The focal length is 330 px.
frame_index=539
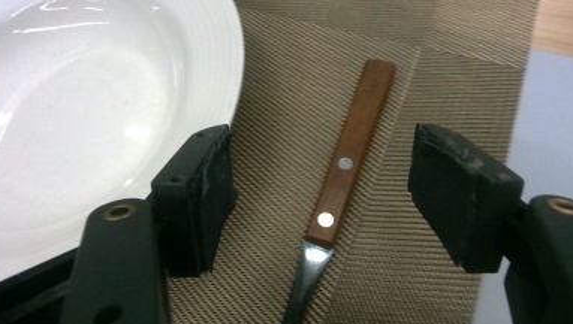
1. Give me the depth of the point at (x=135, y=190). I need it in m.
Around 0.138 m
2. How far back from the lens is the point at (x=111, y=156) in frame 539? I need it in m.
Around 0.174 m
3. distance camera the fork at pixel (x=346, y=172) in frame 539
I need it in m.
Around 0.145 m
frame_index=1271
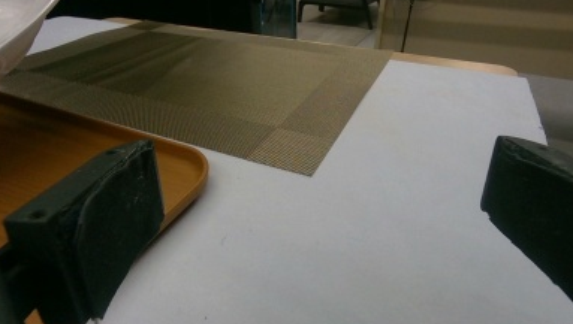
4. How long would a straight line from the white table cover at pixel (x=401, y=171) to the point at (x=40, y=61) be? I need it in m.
Around 0.474 m
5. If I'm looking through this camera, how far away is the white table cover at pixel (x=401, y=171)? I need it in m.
Around 0.224 m
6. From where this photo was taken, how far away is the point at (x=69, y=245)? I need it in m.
Around 0.058 m
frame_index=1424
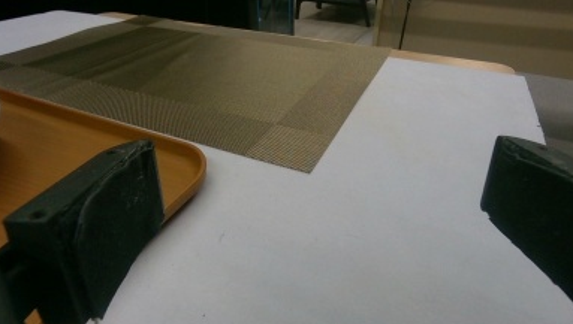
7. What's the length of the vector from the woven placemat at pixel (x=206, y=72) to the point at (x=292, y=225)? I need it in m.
Around 0.255 m
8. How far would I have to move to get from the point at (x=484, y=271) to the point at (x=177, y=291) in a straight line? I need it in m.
Around 0.148 m
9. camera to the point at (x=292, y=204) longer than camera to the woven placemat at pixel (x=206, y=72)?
Nope
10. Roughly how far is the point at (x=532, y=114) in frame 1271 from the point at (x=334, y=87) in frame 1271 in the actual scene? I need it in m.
Around 0.187 m
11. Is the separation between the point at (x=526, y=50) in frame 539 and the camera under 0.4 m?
Yep
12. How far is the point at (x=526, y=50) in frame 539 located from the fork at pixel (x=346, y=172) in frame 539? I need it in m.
Around 0.120 m
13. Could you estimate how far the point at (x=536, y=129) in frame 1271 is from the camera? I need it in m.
Around 0.264 m
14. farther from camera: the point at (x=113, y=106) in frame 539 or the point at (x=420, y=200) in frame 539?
The point at (x=113, y=106) in frame 539
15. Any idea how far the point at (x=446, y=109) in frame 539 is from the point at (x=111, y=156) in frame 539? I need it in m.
Around 0.174 m
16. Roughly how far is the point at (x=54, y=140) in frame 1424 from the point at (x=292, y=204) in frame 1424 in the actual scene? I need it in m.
Around 0.195 m
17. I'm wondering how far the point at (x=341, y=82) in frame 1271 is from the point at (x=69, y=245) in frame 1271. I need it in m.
Around 0.330 m
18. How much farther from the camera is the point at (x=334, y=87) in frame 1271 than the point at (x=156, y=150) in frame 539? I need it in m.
0.186 m
